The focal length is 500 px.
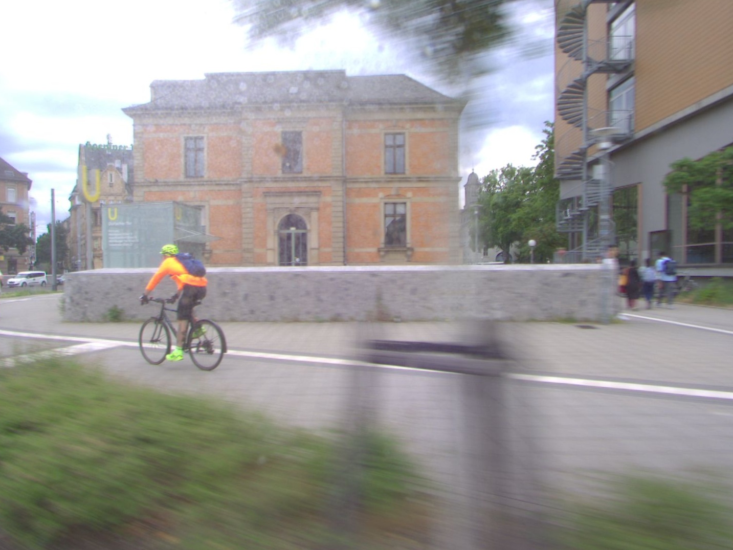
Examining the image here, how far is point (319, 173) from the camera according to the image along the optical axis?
29.8 m

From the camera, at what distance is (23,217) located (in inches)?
3008

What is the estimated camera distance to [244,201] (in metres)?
29.7

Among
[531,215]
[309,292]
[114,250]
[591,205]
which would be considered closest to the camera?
[309,292]

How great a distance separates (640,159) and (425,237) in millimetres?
11689

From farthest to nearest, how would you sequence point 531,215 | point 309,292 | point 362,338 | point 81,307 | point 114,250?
point 531,215
point 114,250
point 81,307
point 309,292
point 362,338

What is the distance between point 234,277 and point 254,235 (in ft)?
56.3

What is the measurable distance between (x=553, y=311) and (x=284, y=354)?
686cm

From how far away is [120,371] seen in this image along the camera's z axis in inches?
279

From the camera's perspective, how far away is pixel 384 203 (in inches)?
1211

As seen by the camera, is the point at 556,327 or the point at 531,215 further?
the point at 531,215

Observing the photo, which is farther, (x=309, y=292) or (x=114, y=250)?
(x=114, y=250)

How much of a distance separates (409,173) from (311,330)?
21.1 meters

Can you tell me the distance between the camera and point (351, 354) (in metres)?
8.06

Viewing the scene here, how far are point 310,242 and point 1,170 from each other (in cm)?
7153

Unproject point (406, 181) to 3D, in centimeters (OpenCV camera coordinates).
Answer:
(239, -543, 3042)

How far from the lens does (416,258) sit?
3061cm

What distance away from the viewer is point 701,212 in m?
17.8

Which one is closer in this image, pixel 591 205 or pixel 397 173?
pixel 591 205

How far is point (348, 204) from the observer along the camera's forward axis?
100 ft

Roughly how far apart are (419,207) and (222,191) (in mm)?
12104

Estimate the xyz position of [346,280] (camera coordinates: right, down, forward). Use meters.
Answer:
(-0.51, 0.12, 12.60)

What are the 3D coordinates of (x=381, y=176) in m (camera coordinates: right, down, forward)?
(0.90, -5.73, 30.54)
